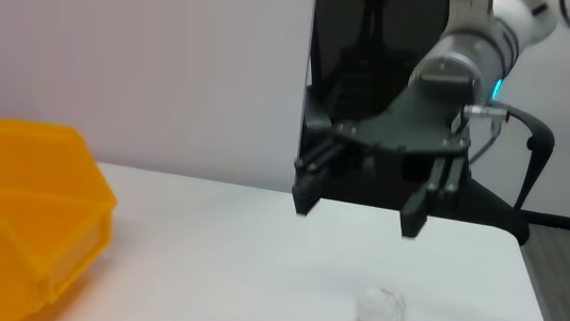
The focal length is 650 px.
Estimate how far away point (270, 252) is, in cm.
63.4
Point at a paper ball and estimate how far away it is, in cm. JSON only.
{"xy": [380, 310], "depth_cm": 51.5}
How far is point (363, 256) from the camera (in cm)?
64.9
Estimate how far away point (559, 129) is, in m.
2.614
